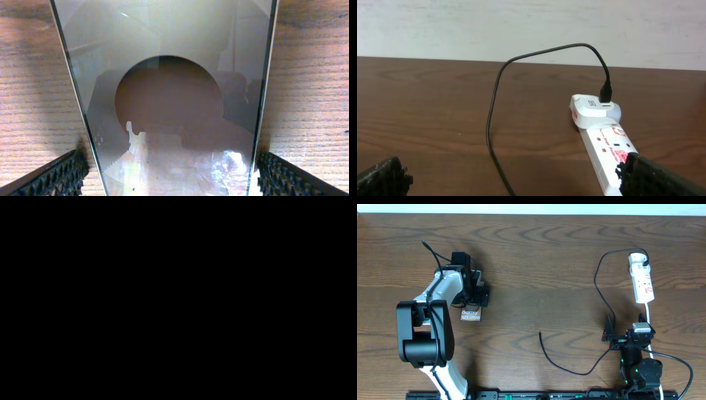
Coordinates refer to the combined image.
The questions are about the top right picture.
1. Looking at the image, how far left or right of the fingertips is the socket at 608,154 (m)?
0.131 m right
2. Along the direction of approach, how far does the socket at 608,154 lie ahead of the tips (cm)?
15.9 cm
